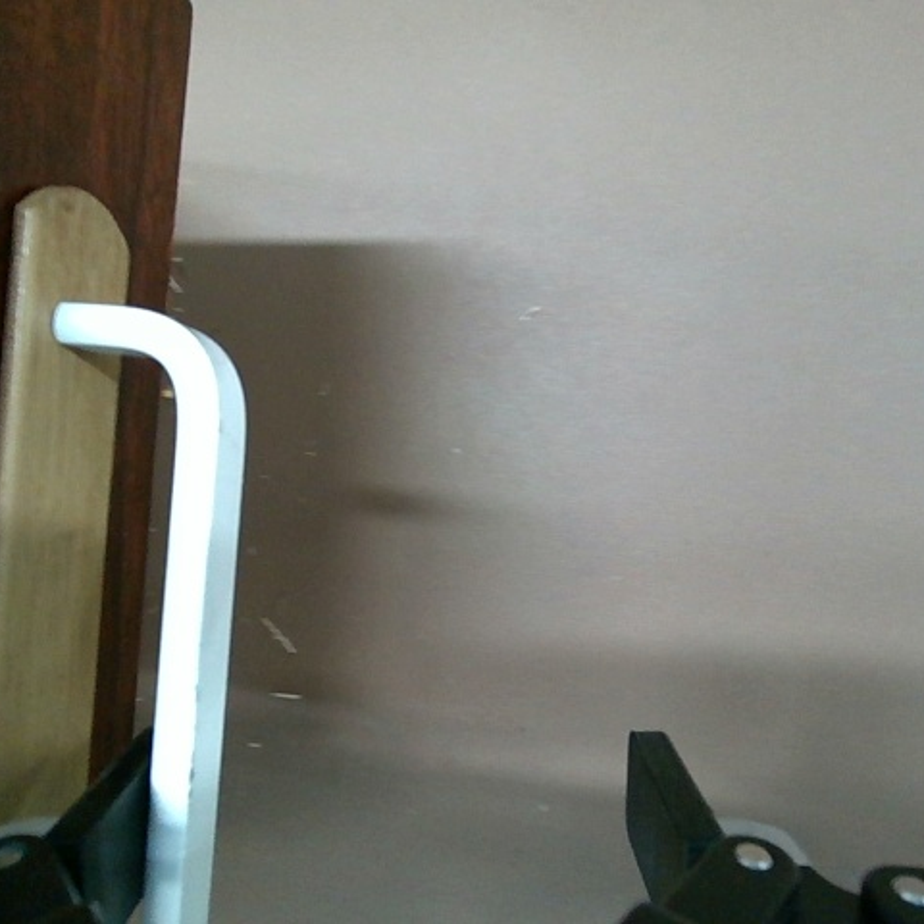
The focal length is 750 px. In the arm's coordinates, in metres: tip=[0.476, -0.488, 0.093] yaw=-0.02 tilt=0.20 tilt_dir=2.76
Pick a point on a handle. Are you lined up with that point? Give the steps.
Handle: at (210, 443)
Where the gripper would land: (484, 639)
Offset right in the picture: about -0.022 m
Offset up in the picture: about 0.068 m
Picture right, in the arm's axes = (cos(yaw), sin(yaw)) = (cos(-0.02), sin(-0.02)) = (1.000, -0.020)
Picture up, in the arm's axes = (-sin(yaw), cos(yaw)) = (0.020, 1.000)
Move = offset right * picture right + offset up * picture up = -0.022 * (1.000, -0.020) + 0.068 * (0.020, 1.000) = (-0.021, 0.068) m
Target = tip + move = (0.476, -0.488) + (-0.021, 0.068) = (0.455, -0.420) m
Distance to move = sqrt((-0.021)^2 + 0.068^2) = 0.071 m
Lined up (within 0.02 m)? 0.071 >= 0.02, so no
